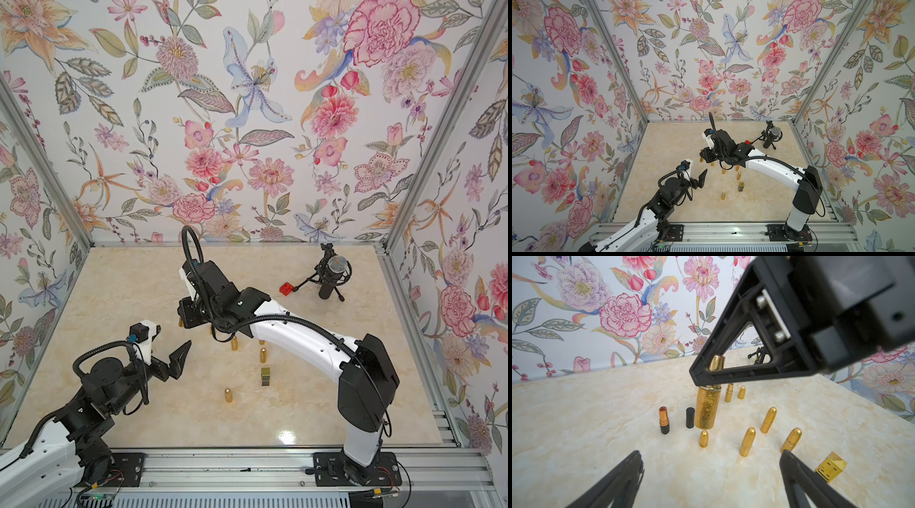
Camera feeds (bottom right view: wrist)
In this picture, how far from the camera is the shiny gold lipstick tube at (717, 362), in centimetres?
10.7 cm
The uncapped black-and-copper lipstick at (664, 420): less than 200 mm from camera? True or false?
False
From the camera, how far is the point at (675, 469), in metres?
0.265 m
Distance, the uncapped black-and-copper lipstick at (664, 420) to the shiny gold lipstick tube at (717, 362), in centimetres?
23.6 cm
